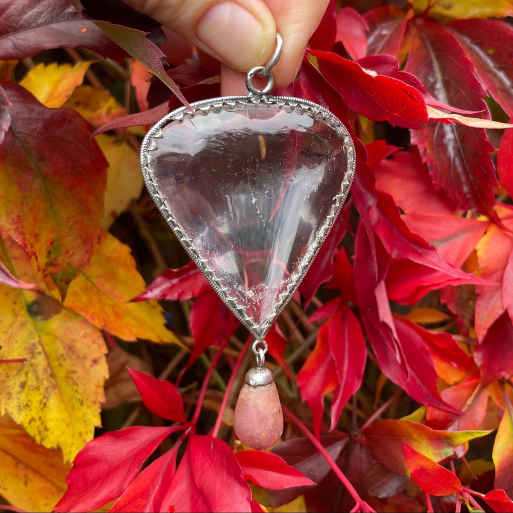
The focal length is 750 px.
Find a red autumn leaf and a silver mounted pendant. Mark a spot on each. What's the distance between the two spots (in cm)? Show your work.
Red autumn leaf: at (452, 141), depth ≈ 18.4 cm
Silver mounted pendant: at (252, 195), depth ≈ 17.2 cm
Difference across the image ≈ 5.1 cm
Depth difference = 18.4 - 17.2 = 1.2 cm
Distance = √(difference across the image² + depth difference²) = √(5.1² + 1.2²) = 5.2 cm
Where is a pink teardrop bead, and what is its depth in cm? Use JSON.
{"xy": [258, 416], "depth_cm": 16.4}
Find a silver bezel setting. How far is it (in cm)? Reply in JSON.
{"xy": [196, 252], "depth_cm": 17.5}
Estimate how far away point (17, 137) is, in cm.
17.5
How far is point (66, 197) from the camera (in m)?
0.177
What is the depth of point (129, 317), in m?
0.200
